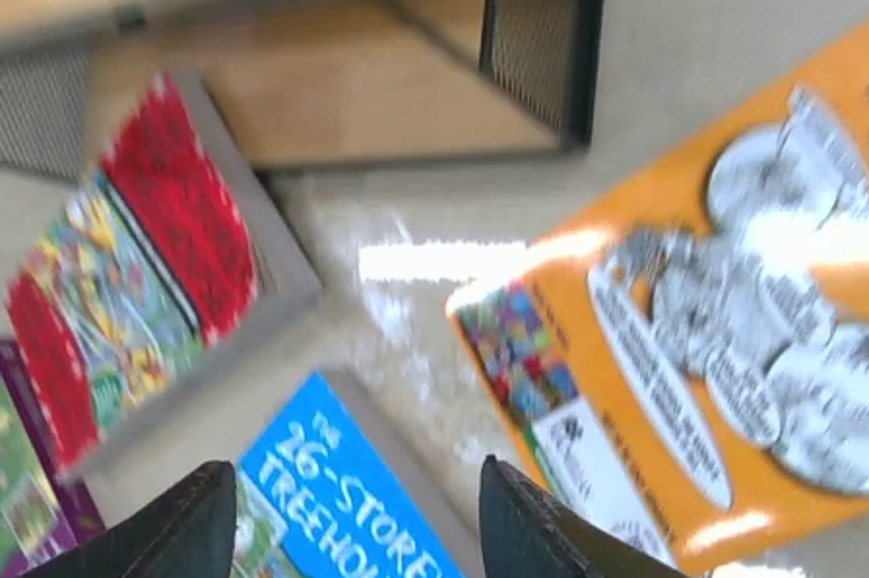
Ignoring left-right and up-down, how far ahead of the fingers along the gripper's pointing direction is the wooden board at x=321, y=80, in cm? Digits only. Answer: 24.4
How far apart are the fingertips and the orange book at x=718, y=361, in cm? Digits only. Answer: 15.5
How far should you strafe to line up with the wooden board at x=321, y=80, in cm? Digits only. Positive means right. Answer: -1.7
